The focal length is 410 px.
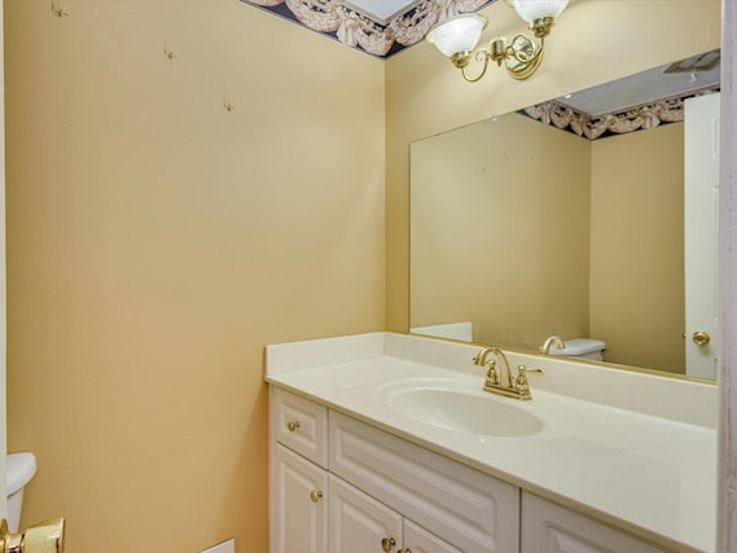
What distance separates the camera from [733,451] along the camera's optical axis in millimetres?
383

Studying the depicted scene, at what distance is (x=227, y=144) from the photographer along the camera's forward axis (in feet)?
4.69

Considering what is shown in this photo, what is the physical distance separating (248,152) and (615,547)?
4.83ft

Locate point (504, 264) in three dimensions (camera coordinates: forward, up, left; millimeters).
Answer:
(1529, 43, -507)

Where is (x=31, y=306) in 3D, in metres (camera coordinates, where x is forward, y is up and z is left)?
(1.10, -0.08, 0.90)

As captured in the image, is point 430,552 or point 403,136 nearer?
point 430,552

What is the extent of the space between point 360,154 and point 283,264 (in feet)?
2.04

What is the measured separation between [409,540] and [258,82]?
1.53m

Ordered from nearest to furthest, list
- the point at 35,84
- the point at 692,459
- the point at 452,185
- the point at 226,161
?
the point at 692,459 → the point at 35,84 → the point at 226,161 → the point at 452,185

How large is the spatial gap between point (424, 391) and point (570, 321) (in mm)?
533

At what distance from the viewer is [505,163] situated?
1.51 m

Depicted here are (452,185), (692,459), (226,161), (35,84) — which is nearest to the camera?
(692,459)

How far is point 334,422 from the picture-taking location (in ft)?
4.08

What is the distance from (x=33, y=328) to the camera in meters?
1.10

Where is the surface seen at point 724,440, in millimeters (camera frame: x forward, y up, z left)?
(392, -158, -341)

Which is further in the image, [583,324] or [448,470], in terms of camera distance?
[583,324]

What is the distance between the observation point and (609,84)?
1.20 metres

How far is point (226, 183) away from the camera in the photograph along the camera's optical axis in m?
1.43

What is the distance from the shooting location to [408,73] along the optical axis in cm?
178

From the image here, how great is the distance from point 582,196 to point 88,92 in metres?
1.51

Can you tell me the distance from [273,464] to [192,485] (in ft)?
0.91

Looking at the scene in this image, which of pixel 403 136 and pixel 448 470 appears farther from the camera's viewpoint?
pixel 403 136

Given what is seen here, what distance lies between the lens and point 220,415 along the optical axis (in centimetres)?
143
